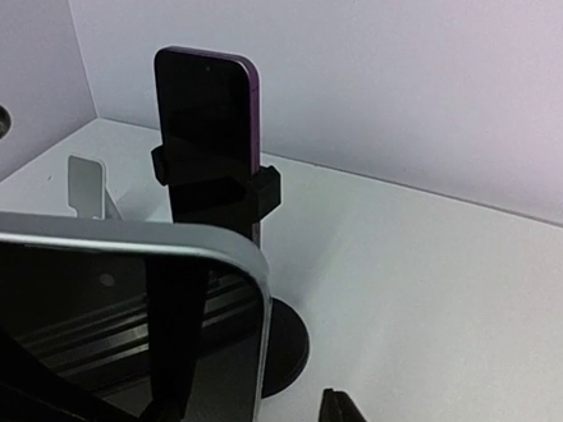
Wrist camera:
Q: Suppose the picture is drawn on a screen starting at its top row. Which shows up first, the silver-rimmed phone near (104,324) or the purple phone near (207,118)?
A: the purple phone
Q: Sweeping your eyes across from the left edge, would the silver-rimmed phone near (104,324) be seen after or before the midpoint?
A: before
